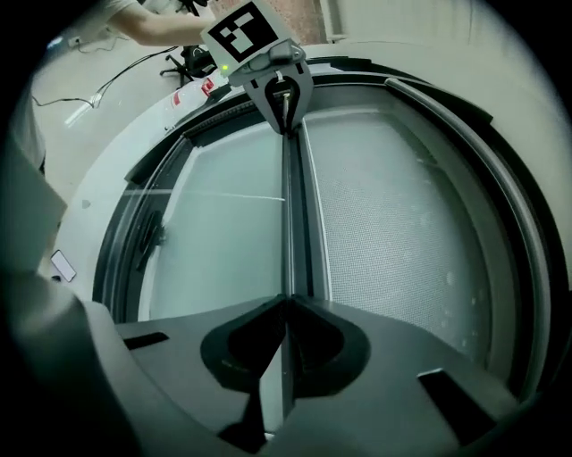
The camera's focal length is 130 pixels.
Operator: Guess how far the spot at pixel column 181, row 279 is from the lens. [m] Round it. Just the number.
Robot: 0.22
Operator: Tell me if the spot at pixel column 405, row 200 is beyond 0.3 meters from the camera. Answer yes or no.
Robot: No.
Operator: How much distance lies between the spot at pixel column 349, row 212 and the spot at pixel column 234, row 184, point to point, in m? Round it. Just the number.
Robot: 0.25
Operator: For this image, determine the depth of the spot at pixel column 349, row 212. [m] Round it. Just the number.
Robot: 0.20
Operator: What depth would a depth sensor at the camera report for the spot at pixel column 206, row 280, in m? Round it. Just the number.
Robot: 0.21
